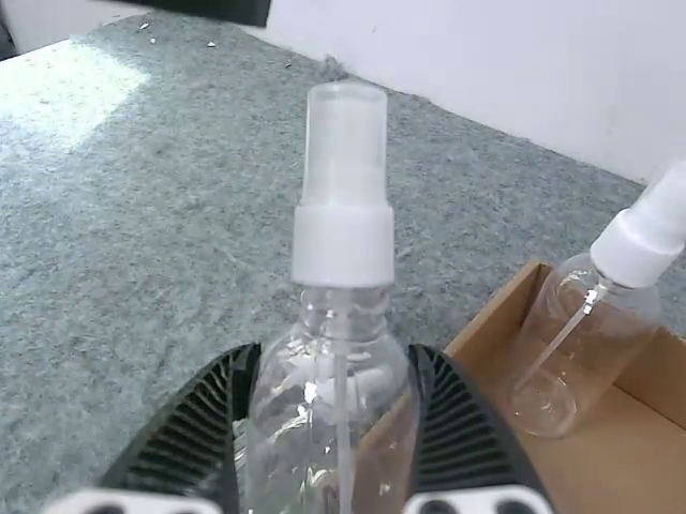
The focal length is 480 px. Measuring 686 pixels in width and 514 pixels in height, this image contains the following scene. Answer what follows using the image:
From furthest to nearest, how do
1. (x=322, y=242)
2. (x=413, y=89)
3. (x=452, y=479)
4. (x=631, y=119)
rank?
(x=413, y=89) > (x=631, y=119) > (x=322, y=242) > (x=452, y=479)

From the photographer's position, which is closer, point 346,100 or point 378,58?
point 346,100

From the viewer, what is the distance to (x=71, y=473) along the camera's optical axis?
0.746 feet

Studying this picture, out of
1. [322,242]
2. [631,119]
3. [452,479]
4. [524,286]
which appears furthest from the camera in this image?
[631,119]

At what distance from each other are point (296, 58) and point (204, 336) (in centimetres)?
39.4

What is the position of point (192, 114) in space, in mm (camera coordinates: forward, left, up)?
(468, 155, 139)

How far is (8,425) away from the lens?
24.3 cm

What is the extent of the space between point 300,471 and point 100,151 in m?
0.389

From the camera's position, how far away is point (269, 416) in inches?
4.64

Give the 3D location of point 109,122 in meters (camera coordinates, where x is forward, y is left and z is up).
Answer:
(0.453, 0.227, 0.126)

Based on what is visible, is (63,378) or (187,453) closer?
(187,453)

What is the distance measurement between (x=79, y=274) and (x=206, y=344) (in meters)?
0.106

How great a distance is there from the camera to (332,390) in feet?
0.379

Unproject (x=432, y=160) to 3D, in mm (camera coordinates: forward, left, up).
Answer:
(426, -70, 86)

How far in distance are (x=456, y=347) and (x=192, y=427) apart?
0.148m

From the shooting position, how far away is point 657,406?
257 mm

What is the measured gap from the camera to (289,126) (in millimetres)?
455

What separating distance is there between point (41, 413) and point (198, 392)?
201 millimetres

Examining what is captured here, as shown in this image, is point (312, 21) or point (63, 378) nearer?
point (63, 378)

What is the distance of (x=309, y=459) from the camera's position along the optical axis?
0.119 meters

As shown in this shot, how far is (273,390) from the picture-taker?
0.384 ft

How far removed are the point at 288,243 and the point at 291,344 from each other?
9.04 inches

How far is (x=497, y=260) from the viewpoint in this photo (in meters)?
0.340
